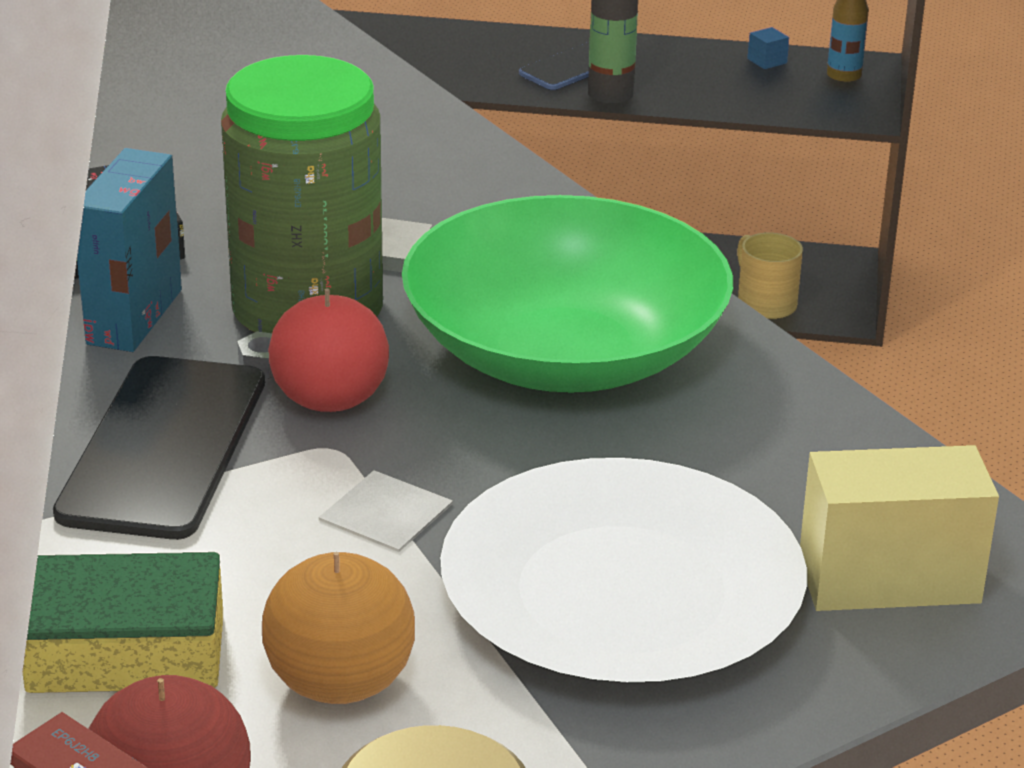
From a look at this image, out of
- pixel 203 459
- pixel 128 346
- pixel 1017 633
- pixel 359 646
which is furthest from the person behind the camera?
pixel 128 346

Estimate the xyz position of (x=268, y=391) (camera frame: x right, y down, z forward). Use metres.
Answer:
(-0.136, 0.004, 1.285)

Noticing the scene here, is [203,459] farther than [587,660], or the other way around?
[203,459]

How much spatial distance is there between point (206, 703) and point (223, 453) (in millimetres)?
268

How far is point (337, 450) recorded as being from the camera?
123.8 centimetres

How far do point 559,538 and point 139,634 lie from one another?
0.230m

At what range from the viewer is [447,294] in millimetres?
1337

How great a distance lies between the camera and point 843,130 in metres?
2.924

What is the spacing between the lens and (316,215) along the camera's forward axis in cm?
127.4

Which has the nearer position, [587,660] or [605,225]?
[587,660]

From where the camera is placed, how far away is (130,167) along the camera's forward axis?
51.58 inches

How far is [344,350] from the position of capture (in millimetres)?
1232

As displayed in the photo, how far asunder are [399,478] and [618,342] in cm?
17.9

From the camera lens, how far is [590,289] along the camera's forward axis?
1369 millimetres

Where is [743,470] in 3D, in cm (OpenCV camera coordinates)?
(12.3, 4.6, 122.9)

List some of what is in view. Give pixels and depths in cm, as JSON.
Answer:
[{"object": "plate", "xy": [623, 569], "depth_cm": 114.7}, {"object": "tile", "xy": [385, 511], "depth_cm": 118.8}]

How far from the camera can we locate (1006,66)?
3.827 meters

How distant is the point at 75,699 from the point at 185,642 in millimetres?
60
